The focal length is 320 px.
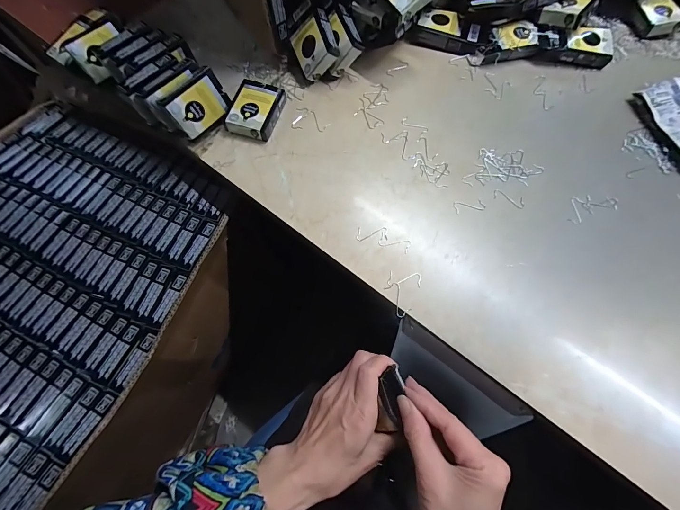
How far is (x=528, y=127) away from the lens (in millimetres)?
397

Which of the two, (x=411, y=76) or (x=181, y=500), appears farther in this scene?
(x=411, y=76)

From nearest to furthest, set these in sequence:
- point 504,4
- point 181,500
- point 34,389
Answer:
point 181,500 → point 34,389 → point 504,4

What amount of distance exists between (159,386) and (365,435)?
300mm

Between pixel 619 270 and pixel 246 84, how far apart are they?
0.476m

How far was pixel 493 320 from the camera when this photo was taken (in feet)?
1.059

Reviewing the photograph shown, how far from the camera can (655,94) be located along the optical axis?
0.391 meters

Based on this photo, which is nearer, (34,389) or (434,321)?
(434,321)

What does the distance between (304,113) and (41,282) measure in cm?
39.9

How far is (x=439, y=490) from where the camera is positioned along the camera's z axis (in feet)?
0.769

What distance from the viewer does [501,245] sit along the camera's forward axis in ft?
1.135

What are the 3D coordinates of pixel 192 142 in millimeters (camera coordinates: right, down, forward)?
(-185, -142, 400)

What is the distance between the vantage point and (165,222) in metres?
0.425

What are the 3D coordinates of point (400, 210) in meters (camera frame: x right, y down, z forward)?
(0.071, -0.051, 0.362)

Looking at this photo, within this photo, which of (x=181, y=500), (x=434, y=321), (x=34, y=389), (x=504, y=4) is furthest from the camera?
(x=504, y=4)

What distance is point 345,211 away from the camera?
1.203ft

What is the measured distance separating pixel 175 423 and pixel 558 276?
62.6 cm

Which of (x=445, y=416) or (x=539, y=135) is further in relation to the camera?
(x=539, y=135)

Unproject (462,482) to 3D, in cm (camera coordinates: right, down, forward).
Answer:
(8.8, 16.3, 23.1)

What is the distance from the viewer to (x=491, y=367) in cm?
30.6

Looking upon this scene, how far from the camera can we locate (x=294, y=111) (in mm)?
416

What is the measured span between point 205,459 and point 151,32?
48.1cm

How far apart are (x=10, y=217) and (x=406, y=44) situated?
60.2 centimetres
